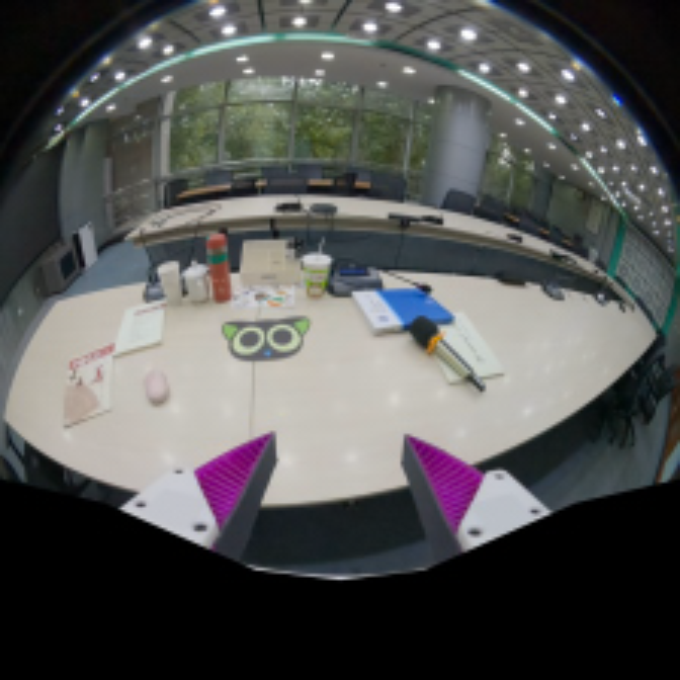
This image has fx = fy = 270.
Question: I'd like the distance from the camera to the spot at column 214, row 195.
Answer: 315.3cm

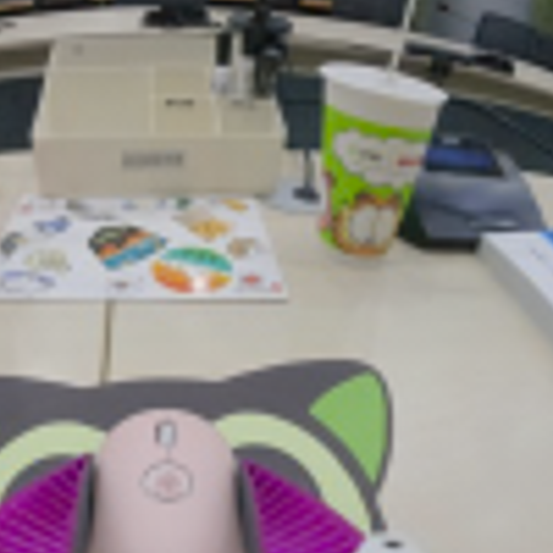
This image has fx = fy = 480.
Question: I'd like the distance from the camera to the colourful sheet at column 129, row 246.
Answer: 34.3cm

